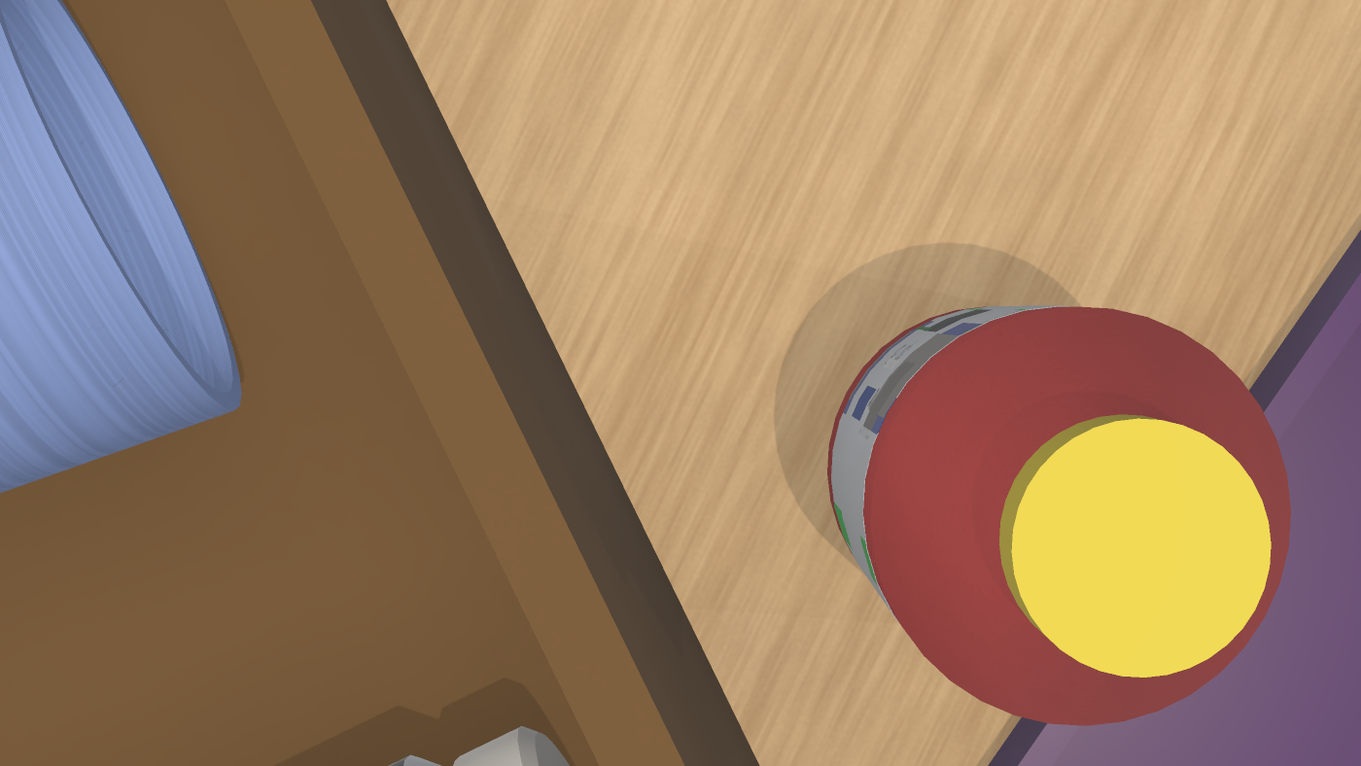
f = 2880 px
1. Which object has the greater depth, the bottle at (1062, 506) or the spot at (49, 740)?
the spot at (49, 740)
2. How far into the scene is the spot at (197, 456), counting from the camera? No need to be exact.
approx. 20 inches
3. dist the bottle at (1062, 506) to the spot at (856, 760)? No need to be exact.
approx. 7 inches
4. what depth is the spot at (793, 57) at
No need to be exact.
approx. 20 inches
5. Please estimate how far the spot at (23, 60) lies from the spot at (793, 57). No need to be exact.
approx. 5 inches
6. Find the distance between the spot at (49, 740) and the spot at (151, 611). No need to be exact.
approx. 1 inch
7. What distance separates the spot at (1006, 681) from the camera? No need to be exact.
approx. 15 inches
